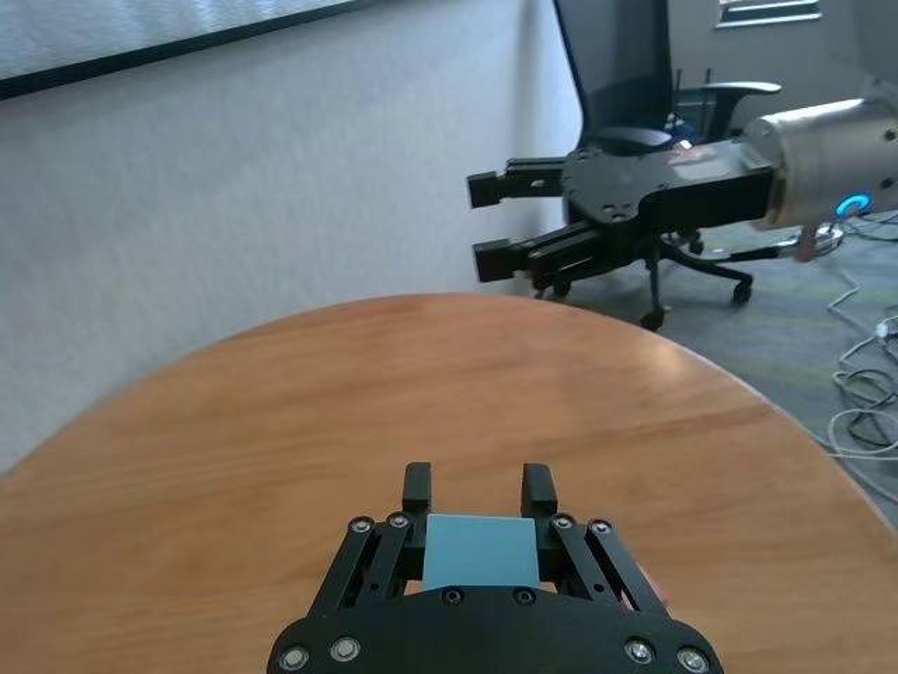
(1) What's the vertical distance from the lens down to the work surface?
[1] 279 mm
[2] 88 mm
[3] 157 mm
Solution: [1]
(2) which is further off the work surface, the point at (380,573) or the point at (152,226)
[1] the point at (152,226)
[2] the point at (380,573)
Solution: [2]
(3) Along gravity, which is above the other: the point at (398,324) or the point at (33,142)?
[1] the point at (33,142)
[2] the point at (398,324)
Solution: [1]
